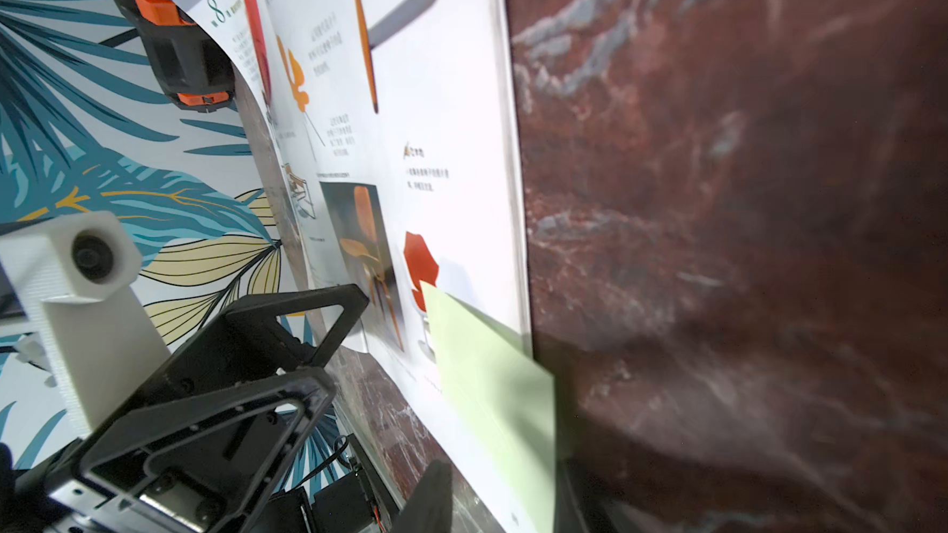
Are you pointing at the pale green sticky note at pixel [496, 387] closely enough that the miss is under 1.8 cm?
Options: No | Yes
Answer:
Yes
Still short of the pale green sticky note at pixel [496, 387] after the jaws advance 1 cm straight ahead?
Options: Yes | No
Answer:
Yes
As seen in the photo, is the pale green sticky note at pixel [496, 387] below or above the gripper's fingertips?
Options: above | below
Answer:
above
